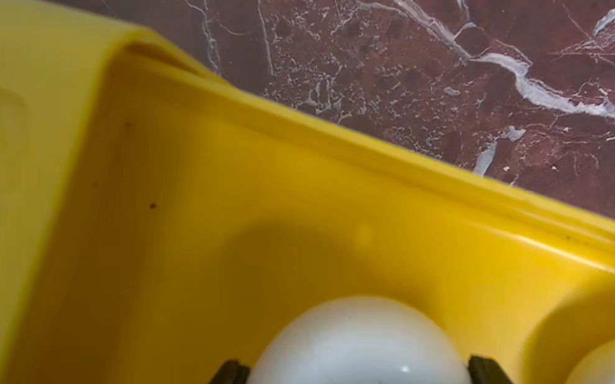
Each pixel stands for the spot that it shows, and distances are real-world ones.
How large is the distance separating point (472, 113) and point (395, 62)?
0.201ft

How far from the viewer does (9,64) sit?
66mm

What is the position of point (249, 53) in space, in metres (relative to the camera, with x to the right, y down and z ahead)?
(-0.041, -0.096, 0.303)

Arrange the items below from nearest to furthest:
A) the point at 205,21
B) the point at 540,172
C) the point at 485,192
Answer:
the point at 485,192
the point at 540,172
the point at 205,21

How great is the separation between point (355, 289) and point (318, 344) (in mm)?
41

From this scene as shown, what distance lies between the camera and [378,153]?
0.299ft

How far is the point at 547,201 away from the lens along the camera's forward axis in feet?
0.284

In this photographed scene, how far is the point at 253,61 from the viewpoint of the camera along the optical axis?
0.301 m

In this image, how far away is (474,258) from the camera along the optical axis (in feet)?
0.373

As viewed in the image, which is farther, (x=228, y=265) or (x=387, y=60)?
(x=387, y=60)

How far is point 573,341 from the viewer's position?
0.356 ft

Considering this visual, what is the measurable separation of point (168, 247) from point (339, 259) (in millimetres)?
52

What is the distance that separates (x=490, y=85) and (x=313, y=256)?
192 millimetres

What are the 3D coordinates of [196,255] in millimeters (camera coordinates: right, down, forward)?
(-32, 17, 132)

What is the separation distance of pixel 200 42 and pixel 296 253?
23.8cm

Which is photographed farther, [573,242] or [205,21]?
[205,21]

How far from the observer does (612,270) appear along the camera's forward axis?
106mm

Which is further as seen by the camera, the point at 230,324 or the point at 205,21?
the point at 205,21

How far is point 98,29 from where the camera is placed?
0.216 ft

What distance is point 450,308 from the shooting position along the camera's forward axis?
0.116 m

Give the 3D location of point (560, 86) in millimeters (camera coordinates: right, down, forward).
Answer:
(160, -62, 240)

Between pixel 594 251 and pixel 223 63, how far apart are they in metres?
0.267

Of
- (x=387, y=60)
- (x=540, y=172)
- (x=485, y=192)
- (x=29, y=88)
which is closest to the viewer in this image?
(x=29, y=88)
